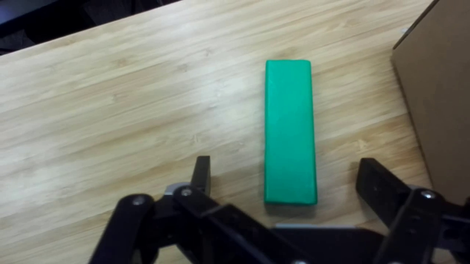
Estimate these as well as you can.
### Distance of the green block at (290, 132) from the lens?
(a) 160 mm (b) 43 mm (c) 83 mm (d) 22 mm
(a)

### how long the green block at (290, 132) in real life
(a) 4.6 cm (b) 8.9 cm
(b)

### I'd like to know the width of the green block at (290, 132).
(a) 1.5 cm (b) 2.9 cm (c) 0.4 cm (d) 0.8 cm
(b)

